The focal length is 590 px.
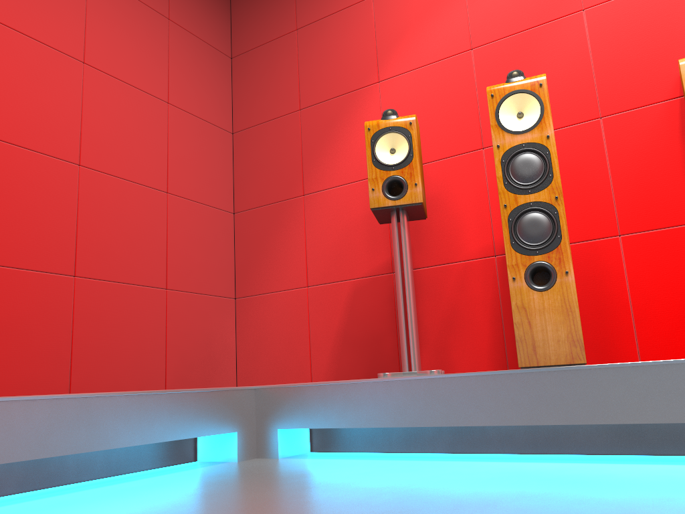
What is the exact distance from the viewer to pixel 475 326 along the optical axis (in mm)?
2579

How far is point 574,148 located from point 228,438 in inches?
70.4

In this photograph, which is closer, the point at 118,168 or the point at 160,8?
the point at 118,168

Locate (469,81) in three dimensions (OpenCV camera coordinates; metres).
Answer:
(0.60, -0.82, 2.77)

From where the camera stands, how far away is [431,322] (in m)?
2.69

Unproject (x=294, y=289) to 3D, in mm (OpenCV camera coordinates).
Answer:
(-253, 172, 3139)

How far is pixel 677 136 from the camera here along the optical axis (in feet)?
7.45

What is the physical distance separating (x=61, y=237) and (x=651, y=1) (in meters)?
2.61

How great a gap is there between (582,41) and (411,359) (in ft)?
5.06

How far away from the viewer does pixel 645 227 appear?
7.48ft

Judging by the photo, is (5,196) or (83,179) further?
(83,179)

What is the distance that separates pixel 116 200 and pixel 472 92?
1732mm

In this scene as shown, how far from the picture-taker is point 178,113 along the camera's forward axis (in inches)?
126

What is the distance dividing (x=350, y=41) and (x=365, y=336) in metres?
1.58

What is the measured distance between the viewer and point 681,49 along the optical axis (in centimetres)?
231

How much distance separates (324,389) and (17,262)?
4.32 ft

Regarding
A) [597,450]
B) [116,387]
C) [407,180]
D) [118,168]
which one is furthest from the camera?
[118,168]

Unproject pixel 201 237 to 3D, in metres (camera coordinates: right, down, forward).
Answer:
(-0.76, -0.10, 3.19)

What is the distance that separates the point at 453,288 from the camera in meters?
2.66

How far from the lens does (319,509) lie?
1160mm

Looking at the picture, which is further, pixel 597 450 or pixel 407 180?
pixel 407 180

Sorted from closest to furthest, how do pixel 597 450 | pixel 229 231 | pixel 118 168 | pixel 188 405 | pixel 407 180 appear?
pixel 597 450 < pixel 188 405 < pixel 407 180 < pixel 118 168 < pixel 229 231

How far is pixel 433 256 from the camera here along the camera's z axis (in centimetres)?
274
